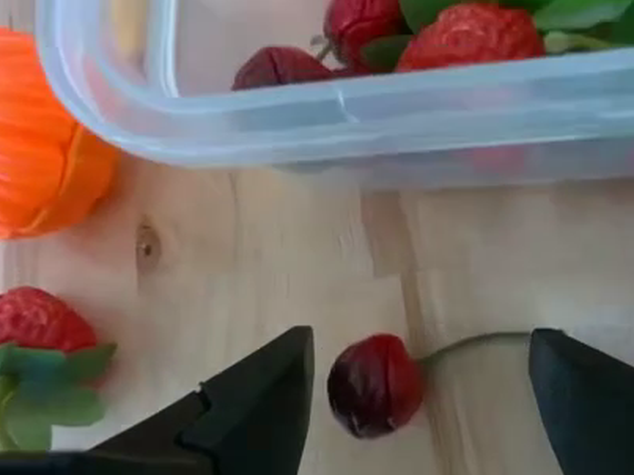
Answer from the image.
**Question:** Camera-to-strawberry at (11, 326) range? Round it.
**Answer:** Maybe 0.12 m.

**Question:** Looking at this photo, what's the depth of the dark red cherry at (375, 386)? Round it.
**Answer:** About 0.10 m from the camera.

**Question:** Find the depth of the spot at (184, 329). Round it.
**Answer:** I'd say 0.14 m.

